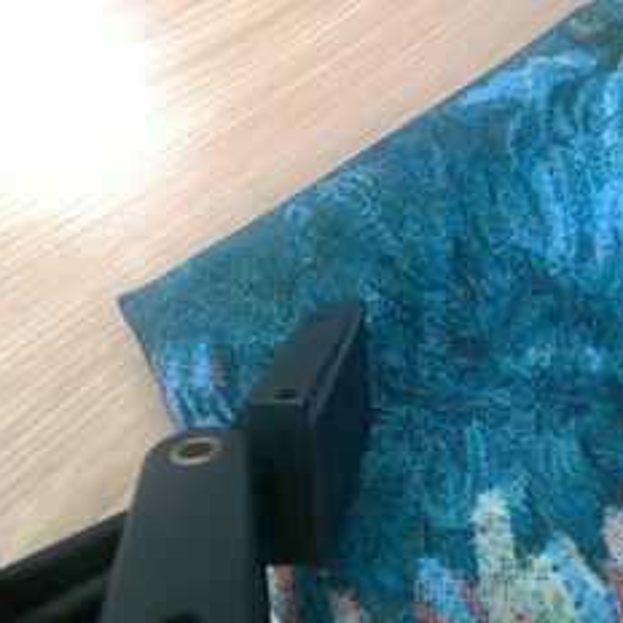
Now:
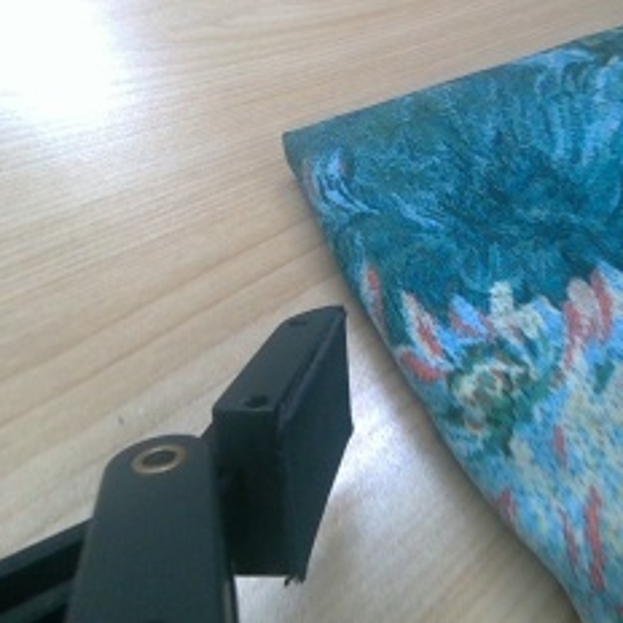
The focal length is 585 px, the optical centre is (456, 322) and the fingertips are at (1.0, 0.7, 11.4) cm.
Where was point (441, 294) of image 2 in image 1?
[397, 569]
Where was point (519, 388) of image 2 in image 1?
out of view
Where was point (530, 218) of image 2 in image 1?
[526, 369]
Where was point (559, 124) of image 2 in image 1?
[553, 197]
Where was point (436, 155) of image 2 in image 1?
[365, 312]
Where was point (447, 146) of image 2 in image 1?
[379, 292]
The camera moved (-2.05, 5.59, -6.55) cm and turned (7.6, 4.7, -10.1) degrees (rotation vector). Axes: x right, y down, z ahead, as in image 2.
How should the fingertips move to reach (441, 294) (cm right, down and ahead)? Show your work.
In image 1: (397, 569)
Lens distortion: small
Corrected for the turn = (397, 569) rotated by (-7.6, -4.7, 10.1) degrees = (289, 651)
Shift in y = 651 − 294 = 357 px
Pixels from centre = 651 − 322 = 329 px
Depth = (focal length × move down − pixels from centre × move ahead) ÷ shift = (585 × 5.59 − 329 × (-6.55)) ÷ 357 = (3270.15 − (-2154.95)) ÷ 357 = 5425.1 ÷ 357 = 15.2 cm
Right of the camera = (x − centre x) × depth ÷ focal length = (441 − 456) × 15.2 ÷ 585 = -0.4 cm
Down from the camera = (y − centre y) × depth ÷ focal length = (294 − 322) × 15.2 ÷ 585 = -0.7 cm
From the fingertips = (right, down, depth) − fingertips = (-0.4, -0.7, 15.2) − (1.0, 0.7, 11.4) = (-1.4, -1.4, 3.8) cm
Between the fingers? no
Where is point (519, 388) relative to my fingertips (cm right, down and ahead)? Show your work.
In image 1: out of view, so can't triangulate
Depth ≈ 12.4 cm
Right of the camera = (x − centre x) × depth ÷ focal length = (519 − 456) × 12.4 ÷ 585 = 1.3 cm
Down from the camera = (y − centre y) × depth ÷ focal length = (388 − 322) × 12.4 ÷ 585 = 1.4 cm
From the fingertips = (right, down, depth) − fingertips = (1.3, 1.4, 12.4) − (1.0, 0.7, 11.4) = (0.3, 0.7, 1.0) cm
Between the fingers? maybe
